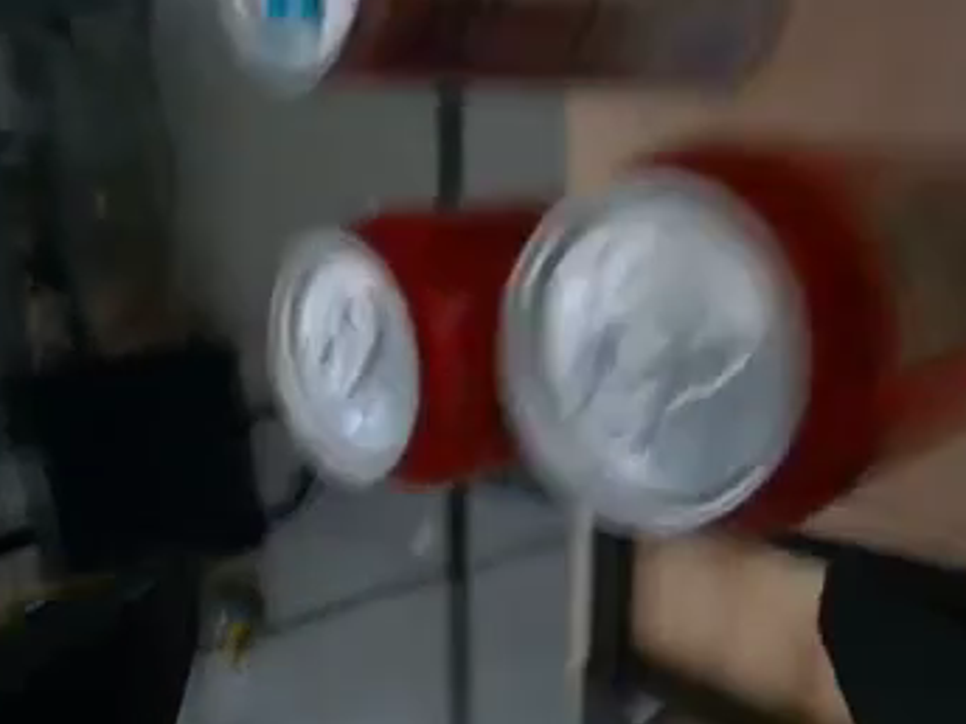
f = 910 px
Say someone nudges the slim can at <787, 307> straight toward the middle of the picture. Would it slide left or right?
left
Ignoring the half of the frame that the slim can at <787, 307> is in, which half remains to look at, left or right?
left
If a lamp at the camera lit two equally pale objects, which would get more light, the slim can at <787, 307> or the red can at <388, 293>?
the slim can
